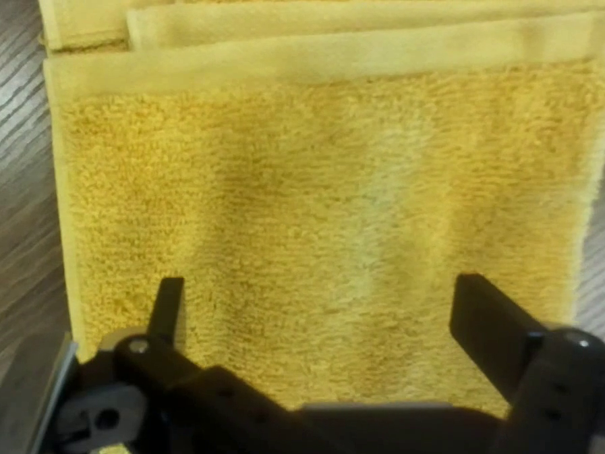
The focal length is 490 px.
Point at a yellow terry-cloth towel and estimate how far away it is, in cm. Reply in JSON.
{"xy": [313, 171], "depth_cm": 17.4}
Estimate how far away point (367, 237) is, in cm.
18.1
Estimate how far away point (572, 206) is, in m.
0.18
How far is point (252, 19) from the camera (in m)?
0.16
